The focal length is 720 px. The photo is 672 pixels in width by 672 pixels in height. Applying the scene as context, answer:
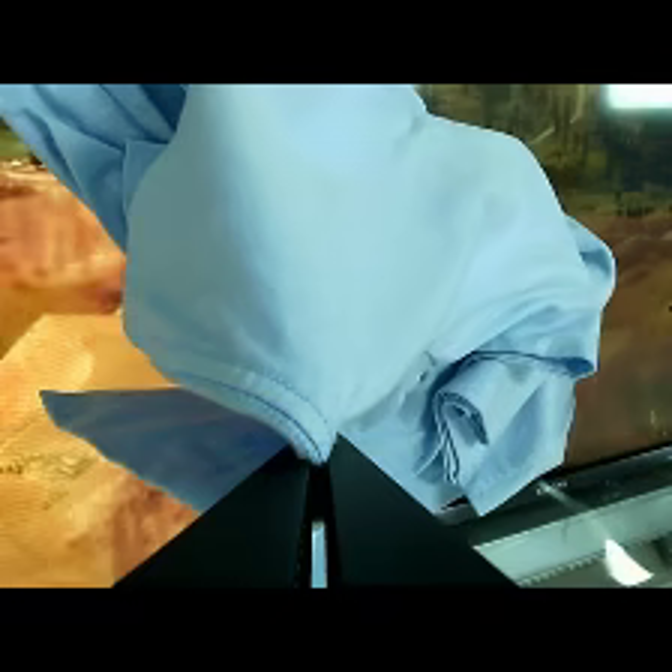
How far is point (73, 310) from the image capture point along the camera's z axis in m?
0.351

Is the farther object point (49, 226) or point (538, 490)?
point (538, 490)

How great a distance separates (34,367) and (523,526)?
345 millimetres

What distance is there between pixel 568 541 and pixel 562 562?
0.053ft

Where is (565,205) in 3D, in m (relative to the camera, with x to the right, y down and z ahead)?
(0.168, -0.095, 0.481)

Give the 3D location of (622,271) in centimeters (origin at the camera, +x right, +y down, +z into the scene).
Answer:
(22.0, -5.4, 51.4)

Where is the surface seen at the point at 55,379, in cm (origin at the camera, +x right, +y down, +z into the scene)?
(-12.7, 1.6, 35.5)

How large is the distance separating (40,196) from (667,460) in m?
0.490

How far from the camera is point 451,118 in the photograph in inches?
16.81

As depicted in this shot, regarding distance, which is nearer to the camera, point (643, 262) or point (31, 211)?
point (31, 211)

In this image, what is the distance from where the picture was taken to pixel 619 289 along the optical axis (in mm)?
515

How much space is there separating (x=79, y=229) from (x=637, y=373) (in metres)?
0.411

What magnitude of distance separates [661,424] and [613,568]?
0.117 m

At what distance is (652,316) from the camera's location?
53.4cm

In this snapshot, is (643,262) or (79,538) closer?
(79,538)

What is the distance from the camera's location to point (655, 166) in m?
0.503

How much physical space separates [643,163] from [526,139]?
104 mm

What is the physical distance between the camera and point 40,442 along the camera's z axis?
14.13 inches

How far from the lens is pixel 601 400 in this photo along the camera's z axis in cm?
52.7

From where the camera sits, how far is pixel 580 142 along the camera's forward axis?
47.3 cm

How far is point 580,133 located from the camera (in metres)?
0.471
